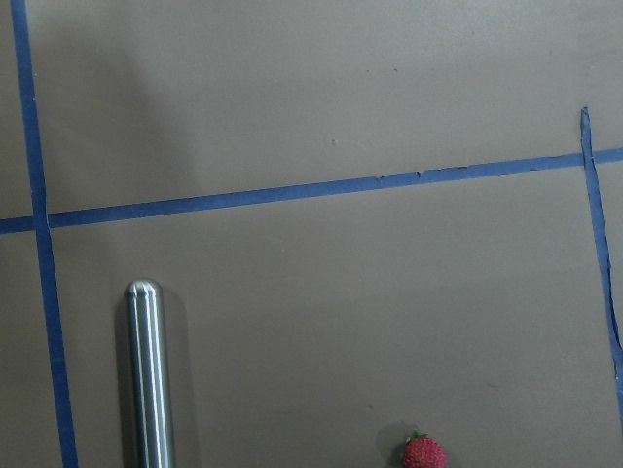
Input: Distance between the surface at [176, 27] and the surface at [441, 46] please
[mm] Roughly is fine. Digits only.
Output: 192
Input: Estimate the distance that separates the surface at [324, 26] and the surface at [317, 75]. [mm] Roughly is fine. Digits only.
Output: 36
Input: If I drew a straight line from the surface at [540, 116] to the surface at [451, 433], how long would it be (mm)? Roughly is fine. Digits only.
Output: 244
